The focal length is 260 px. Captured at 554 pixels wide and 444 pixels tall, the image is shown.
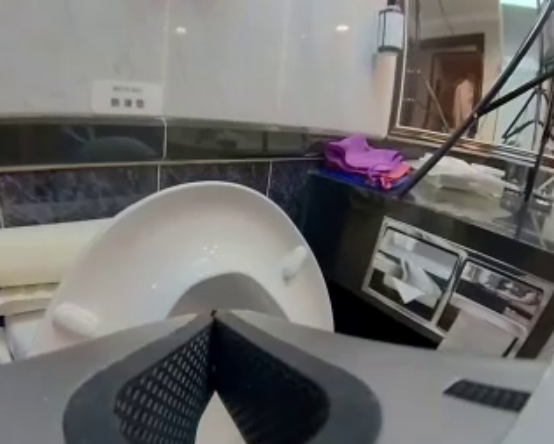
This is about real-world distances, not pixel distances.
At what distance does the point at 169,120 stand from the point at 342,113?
0.435 m

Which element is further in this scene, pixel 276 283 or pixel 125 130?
pixel 125 130

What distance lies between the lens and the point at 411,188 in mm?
478

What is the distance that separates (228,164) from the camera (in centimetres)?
44.6

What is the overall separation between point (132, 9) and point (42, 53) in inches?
5.19

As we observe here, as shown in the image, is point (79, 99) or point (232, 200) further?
point (79, 99)

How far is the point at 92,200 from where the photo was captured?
31.0cm

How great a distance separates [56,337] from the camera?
14.8cm

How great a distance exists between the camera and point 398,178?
56.8 centimetres

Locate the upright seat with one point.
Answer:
(181, 244)

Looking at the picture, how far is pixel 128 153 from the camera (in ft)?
1.050

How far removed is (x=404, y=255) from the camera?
19.22 inches

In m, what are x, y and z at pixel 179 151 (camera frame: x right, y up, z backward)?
(-0.146, 0.106, -0.373)

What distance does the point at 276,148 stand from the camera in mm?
508

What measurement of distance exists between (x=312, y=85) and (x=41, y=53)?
1.596 feet

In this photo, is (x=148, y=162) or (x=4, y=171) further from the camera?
(x=148, y=162)

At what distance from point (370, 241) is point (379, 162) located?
0.587 feet

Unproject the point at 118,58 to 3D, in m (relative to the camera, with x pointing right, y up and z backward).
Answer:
(-0.198, 0.210, -0.260)
